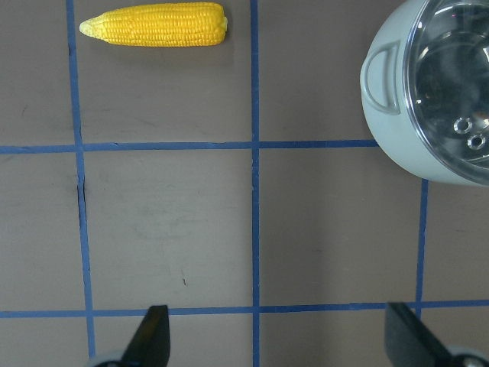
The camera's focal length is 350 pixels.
**Give the fingertip-relative position of the corn at (157, 25), gripper frame.
(A) right 12 cm, up 22 cm, forward 29 cm (B) left 12 cm, down 22 cm, forward 29 cm (C) left 12 cm, up 22 cm, forward 29 cm (D) right 12 cm, down 22 cm, forward 29 cm**
C

**Say how far the tool tip is from the pot at (396, 129).
(A) 63 cm (B) 135 cm (C) 29 cm (D) 288 cm**
C

